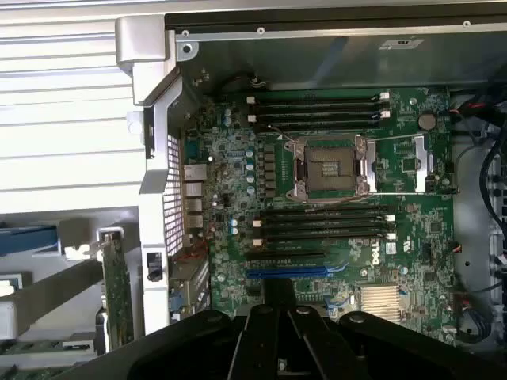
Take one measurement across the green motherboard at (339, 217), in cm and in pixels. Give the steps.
Real size ~ 28.7 cm
Endpoints: (202, 220), (452, 215)
Apparent size = sqrt((452 - 202)**2 + (220 - 215)**2) = 250 px
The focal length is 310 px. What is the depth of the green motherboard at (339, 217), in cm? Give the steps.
Depth = focal length * real size / apparent size = 310 * 28.7 / 250 = 35.6 cm
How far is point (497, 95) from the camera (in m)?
0.35
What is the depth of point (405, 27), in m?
0.21
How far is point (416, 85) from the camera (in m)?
0.35
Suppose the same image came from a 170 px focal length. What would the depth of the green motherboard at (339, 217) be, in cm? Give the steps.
Depth = focal length * real size / apparent size = 170 * 28.7 / 250 = 19.5 cm
